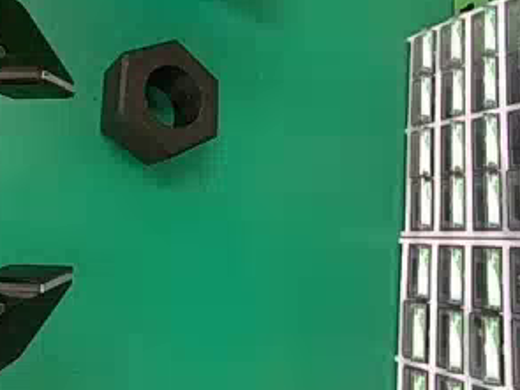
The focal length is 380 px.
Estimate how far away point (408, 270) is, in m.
0.535
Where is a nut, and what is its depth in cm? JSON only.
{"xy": [129, 113], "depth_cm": 27.9}
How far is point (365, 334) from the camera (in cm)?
49.3
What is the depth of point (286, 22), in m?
0.461
